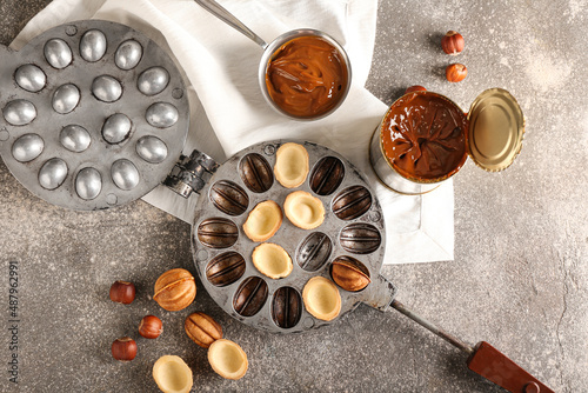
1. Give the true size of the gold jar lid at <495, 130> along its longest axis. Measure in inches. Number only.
2.6
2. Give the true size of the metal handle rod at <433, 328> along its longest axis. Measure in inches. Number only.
3.6
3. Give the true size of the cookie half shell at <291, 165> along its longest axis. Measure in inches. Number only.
1.6
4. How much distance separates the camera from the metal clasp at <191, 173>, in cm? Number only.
55.9
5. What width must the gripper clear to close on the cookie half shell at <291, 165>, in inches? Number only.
1.2
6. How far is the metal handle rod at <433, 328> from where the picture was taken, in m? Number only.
0.589
